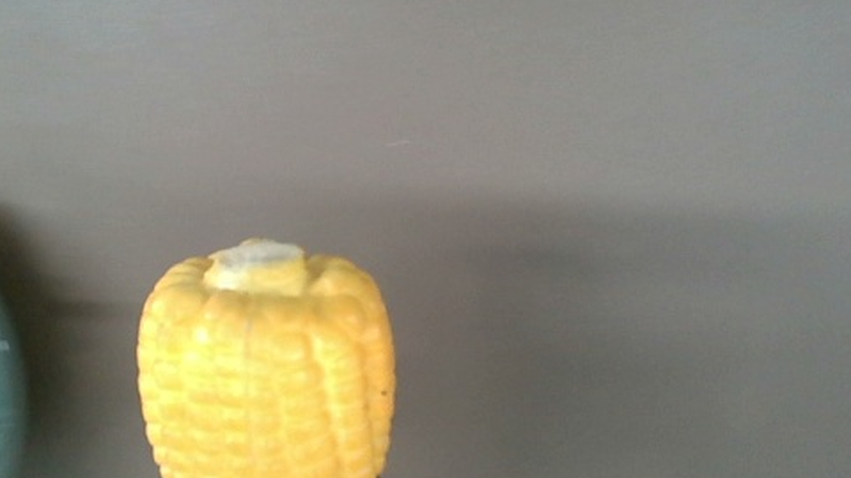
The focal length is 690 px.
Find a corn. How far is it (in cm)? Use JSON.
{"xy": [266, 356], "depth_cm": 11.2}
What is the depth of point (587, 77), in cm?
30.3
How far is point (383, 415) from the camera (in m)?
0.128
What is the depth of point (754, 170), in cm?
30.8
